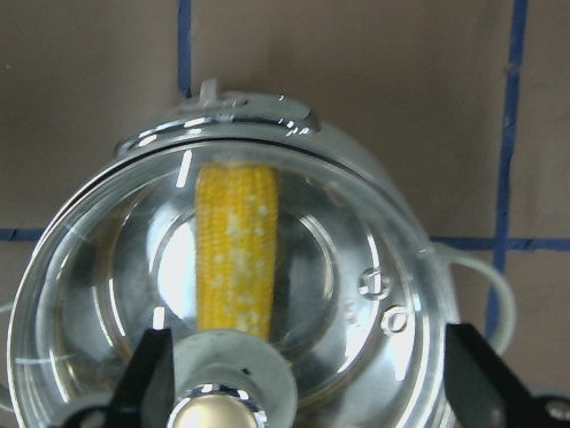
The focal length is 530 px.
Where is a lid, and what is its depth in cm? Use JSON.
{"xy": [262, 238], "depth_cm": 32.6}
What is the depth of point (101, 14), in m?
0.40
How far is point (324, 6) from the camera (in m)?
0.39
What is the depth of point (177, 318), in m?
0.39
